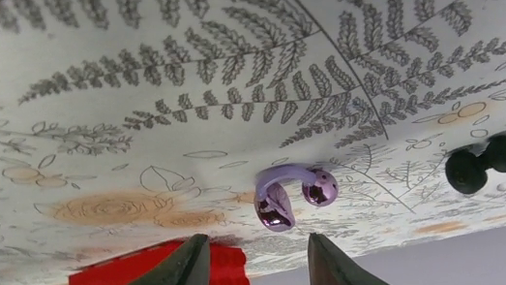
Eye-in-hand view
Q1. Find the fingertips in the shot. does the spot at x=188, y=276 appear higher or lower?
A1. lower

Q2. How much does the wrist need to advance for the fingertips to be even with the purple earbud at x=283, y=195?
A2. 0.5 in

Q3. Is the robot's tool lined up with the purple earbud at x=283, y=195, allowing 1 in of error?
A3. yes

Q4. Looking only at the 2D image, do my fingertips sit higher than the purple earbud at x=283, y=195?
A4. no

